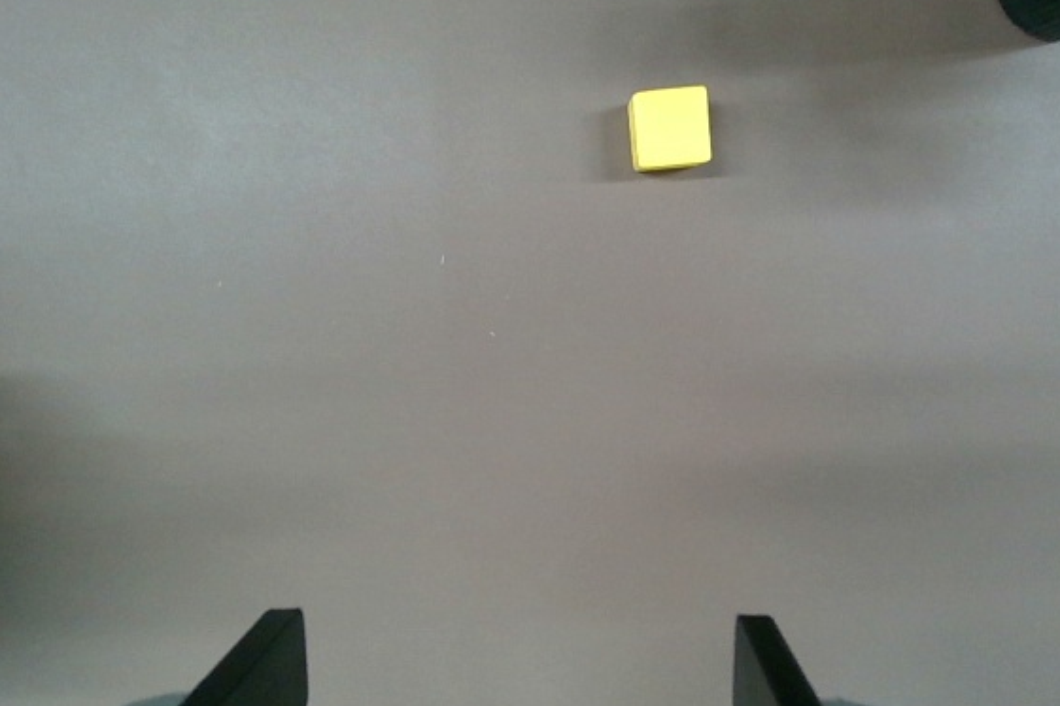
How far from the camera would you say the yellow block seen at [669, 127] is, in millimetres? 483 mm
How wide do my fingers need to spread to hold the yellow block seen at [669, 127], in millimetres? 55 mm
